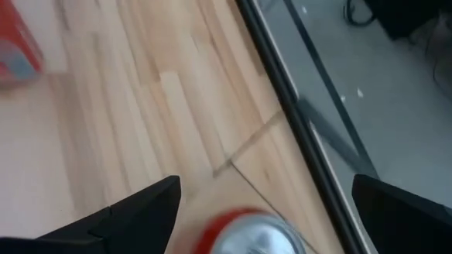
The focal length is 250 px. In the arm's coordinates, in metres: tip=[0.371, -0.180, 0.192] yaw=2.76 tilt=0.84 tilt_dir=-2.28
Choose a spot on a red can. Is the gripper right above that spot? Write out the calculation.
Red can: at (21, 58)
Going straight down, the gripper lands at: (204, 220)
Gap right in the image ≈ -0.184 m
Gap up in the image ≈ 0.137 m
Image right, in the arm's axes = (cos(yaw), sin(yaw)) = (cos(2.76), sin(2.76)) = (-0.928, 0.372)
Image up, in the arm's axes = (-sin(yaw), cos(yaw)) = (-0.372, -0.928)
Move = gap right × image right + gap up × image up = -0.184 × (-0.928, 0.372) + 0.137 × (-0.372, -0.928) = (0.120, -0.196) m
New position = tip + move = (0.371, -0.180) + (0.120, -0.196) = (0.491, -0.376) m
Distance to move = √(0.120² + (-0.196)²) = 0.230 m
Lined up (within 0.02 m)? 0.230 ≥ 0.02, so no
